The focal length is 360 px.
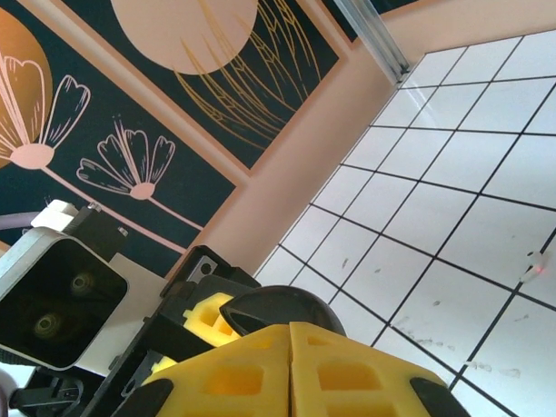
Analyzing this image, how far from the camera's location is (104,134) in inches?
23.54

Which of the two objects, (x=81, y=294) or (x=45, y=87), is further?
(x=45, y=87)

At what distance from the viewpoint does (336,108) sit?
30.68 inches

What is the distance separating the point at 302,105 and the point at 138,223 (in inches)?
15.74

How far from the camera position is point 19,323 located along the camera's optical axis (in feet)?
0.413

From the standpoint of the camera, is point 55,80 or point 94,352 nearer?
point 94,352

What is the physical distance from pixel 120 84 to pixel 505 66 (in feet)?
2.032

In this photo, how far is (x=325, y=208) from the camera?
2.167ft

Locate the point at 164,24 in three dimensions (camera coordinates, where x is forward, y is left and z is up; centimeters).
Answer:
(60.6, 19.2, 31.1)

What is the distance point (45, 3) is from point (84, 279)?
22.53 inches

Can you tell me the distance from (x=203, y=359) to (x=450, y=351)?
36.6 centimetres

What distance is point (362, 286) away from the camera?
1.612ft

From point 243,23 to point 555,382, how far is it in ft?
2.224

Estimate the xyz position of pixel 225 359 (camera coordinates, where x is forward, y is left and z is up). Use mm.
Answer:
(71, 10, -30)

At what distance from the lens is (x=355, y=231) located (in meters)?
0.567

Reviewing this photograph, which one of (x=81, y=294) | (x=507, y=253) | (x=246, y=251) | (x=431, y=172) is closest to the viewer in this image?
(x=81, y=294)

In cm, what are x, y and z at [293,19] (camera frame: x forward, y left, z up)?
(70.0, -3.1, 37.1)

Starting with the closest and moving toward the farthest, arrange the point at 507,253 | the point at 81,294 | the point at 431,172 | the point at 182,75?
the point at 81,294 < the point at 507,253 < the point at 431,172 < the point at 182,75

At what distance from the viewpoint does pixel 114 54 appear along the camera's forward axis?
58.2 centimetres

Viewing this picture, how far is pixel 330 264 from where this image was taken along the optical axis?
56.1 centimetres

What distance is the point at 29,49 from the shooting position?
1.741 feet

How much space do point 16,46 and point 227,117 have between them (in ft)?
1.094
